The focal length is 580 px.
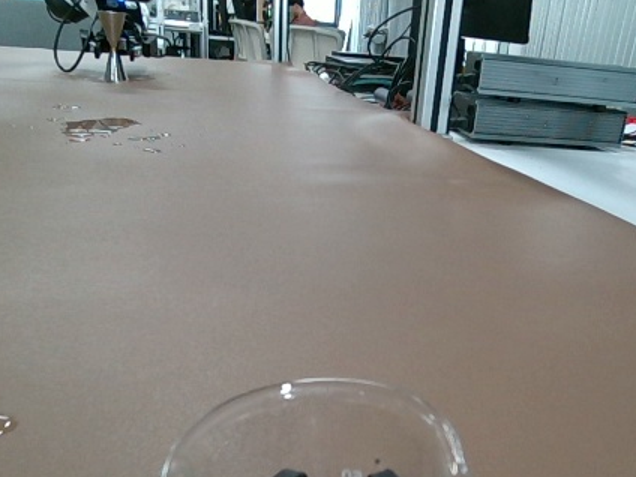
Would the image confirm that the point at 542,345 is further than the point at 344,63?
No

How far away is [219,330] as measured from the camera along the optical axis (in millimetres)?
266

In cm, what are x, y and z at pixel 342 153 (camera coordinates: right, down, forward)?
(2.8, -9.1, 63.3)

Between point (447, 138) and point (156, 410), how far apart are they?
0.594m

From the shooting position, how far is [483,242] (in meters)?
0.396

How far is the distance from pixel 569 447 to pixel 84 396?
0.579ft

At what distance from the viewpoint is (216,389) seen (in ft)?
0.734

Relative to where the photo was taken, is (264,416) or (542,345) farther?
(542,345)

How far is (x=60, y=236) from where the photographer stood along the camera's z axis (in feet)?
1.202

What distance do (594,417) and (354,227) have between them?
0.747 feet

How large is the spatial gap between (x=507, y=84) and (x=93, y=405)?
0.751 metres

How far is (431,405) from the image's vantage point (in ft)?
0.709

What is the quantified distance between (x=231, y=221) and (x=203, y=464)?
277 mm

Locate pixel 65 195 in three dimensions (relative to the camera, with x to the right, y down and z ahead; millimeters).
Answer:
(-183, -30, 445)

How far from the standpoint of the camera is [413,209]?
1.513 ft

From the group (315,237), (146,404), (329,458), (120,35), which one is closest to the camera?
(329,458)

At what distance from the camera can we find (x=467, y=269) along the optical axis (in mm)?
347

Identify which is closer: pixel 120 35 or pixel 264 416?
pixel 264 416

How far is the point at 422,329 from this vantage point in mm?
274

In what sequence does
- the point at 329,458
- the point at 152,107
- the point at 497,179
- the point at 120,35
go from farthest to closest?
the point at 120,35
the point at 152,107
the point at 497,179
the point at 329,458

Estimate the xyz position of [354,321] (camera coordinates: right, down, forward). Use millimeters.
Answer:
(18, 40, 279)

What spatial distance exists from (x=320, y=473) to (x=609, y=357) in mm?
175

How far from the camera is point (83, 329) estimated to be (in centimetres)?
26.4
